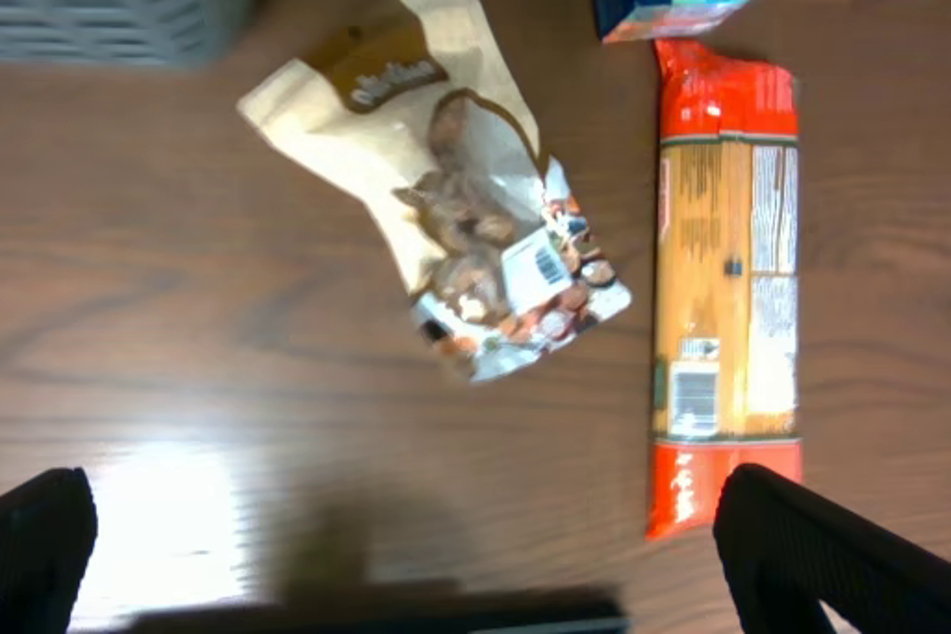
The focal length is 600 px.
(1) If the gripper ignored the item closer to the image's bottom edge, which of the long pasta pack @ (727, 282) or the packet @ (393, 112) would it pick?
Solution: the packet
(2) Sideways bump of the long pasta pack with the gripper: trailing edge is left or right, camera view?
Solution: left
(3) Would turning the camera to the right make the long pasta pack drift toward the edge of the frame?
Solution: no
